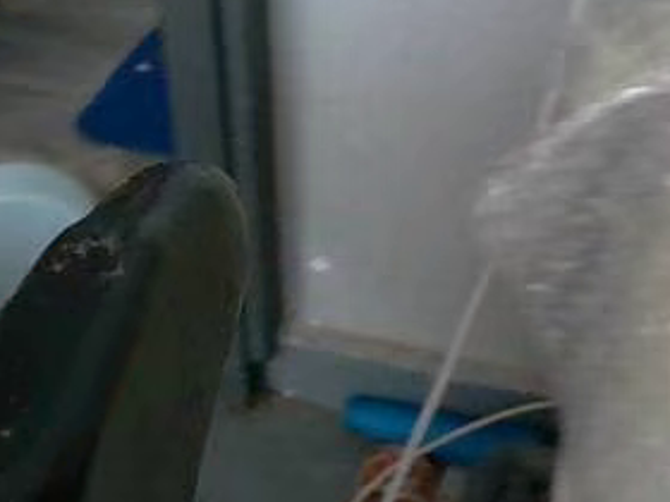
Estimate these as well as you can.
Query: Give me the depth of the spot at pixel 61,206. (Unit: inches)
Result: Around 14.9 inches.
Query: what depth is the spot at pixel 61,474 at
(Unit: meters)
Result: I'd say 0.062 meters.
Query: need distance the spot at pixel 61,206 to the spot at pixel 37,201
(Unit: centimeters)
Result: It comes to 0.9 centimeters.
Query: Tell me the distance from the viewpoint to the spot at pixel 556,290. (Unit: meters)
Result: Estimated at 0.235 meters.
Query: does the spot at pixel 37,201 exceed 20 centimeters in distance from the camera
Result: Yes.
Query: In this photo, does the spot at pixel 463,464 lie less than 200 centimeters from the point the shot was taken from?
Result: Yes.
